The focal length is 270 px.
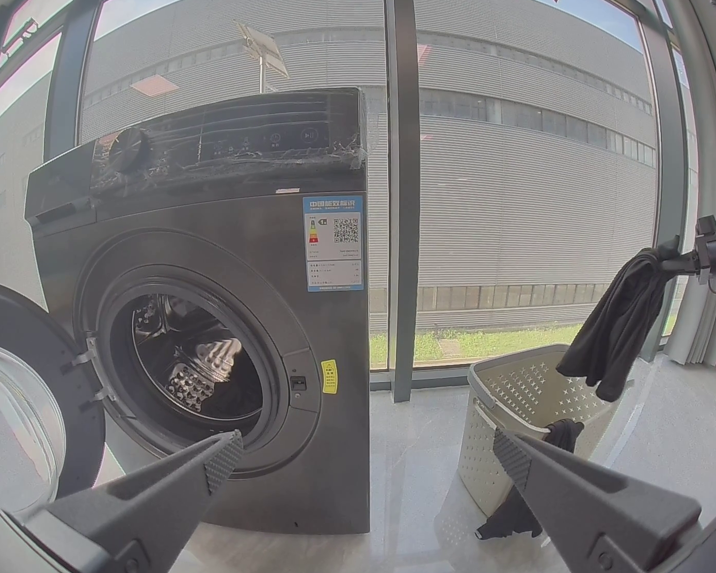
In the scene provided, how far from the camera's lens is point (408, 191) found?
753mm

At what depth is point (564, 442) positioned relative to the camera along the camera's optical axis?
0.344 meters

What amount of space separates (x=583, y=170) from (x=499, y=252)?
523mm

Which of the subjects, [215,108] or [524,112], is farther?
[524,112]

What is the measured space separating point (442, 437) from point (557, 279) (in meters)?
0.792

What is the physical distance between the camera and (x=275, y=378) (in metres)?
0.347

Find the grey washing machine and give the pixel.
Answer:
[218, 317]

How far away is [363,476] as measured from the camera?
40.1cm

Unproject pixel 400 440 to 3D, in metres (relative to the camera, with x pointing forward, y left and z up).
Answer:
(0.760, -0.133, -0.487)

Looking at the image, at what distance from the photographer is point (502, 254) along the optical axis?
918 millimetres

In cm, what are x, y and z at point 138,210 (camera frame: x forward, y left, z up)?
(27.4, 27.7, 9.9)

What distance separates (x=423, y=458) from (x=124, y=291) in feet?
2.682

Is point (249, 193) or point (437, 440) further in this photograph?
point (437, 440)

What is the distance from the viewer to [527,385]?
63.9 cm

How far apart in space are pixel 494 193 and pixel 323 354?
847 mm

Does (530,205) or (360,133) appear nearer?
(360,133)

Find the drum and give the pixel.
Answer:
[193,369]

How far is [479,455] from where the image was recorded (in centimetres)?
51.9

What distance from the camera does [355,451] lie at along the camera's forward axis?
381mm
